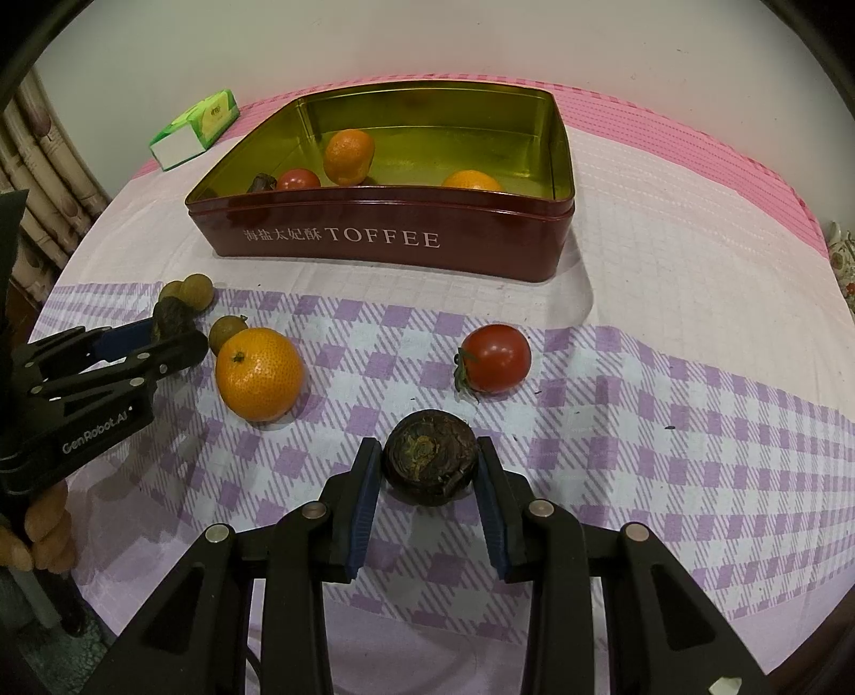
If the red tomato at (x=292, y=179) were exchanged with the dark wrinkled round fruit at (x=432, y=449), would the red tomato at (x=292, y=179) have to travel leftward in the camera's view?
no
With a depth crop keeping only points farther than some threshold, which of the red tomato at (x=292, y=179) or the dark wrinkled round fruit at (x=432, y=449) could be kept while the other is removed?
the red tomato
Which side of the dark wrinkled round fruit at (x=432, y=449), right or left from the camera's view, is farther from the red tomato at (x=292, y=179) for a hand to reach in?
right
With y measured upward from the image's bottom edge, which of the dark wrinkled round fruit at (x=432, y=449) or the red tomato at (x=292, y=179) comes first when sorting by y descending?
the red tomato
